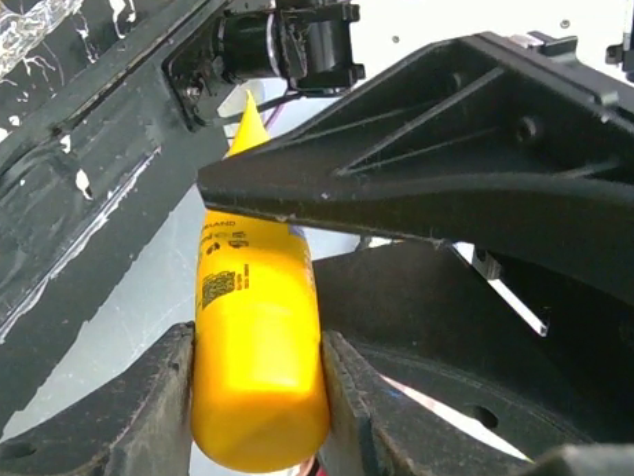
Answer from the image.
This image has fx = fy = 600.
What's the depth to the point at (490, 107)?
Around 147 millimeters.
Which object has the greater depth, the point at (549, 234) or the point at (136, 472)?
The point at (549, 234), I'd say.
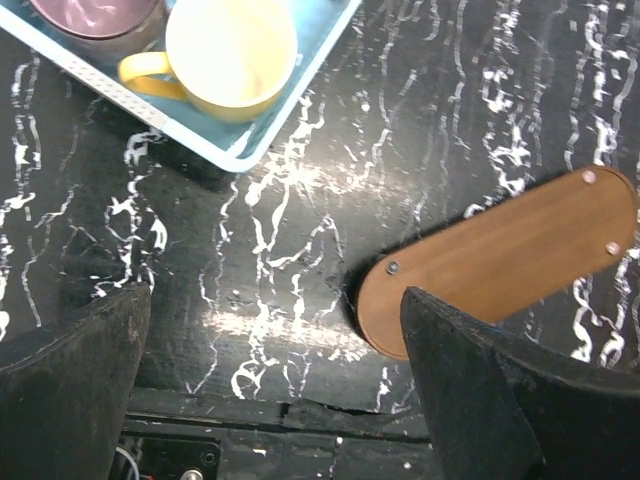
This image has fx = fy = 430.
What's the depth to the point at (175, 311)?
Around 368 millimeters.
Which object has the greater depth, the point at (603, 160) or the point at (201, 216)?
The point at (603, 160), I'd say.
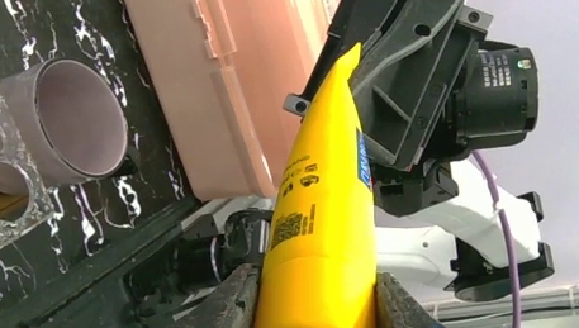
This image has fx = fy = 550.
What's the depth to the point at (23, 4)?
Around 535 millimeters.
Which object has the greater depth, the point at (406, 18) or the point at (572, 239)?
The point at (572, 239), I'd say.
